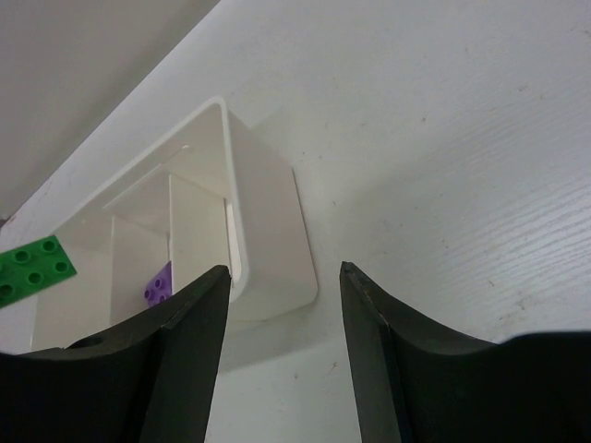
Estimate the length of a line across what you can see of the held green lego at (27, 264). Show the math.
Physical span: about 3.0 cm
Opposite edges: (19, 247), (39, 291)
Apparent span = sqrt((39 - 19)^2 + (291 - 247)^2) = 48 px
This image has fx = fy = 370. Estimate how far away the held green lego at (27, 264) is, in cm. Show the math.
Distance = focal length * physical span / apparent span = 370 * 3.0 / 48 = 23.1 cm
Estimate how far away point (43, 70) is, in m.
0.507
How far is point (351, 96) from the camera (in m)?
0.299
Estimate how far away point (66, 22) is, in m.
0.459
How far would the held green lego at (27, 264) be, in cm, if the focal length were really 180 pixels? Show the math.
Distance = focal length * physical span / apparent span = 180 * 3.0 / 48 = 11.2 cm
